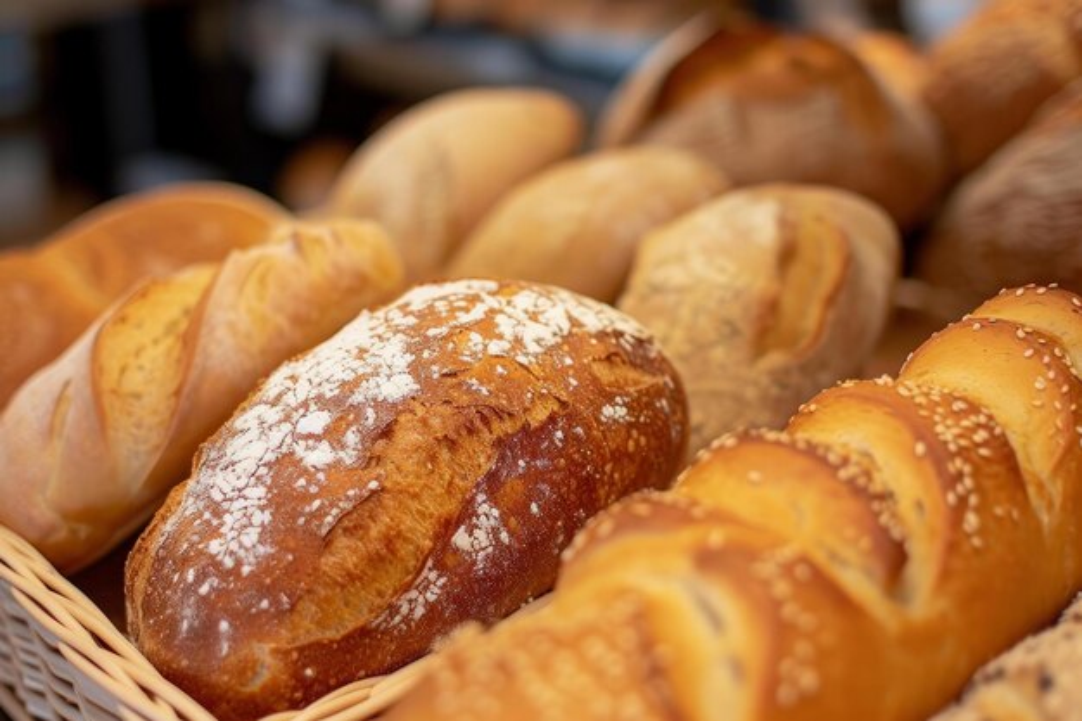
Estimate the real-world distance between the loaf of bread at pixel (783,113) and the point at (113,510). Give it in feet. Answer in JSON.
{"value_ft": 1.8}

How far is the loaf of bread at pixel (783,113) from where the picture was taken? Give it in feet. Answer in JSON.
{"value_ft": 4.4}

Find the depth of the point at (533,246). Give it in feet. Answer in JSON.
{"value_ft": 4.2}

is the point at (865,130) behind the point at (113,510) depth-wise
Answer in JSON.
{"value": true}

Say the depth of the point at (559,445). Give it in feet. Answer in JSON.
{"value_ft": 3.3}

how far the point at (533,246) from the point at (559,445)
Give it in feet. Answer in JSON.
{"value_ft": 0.9}

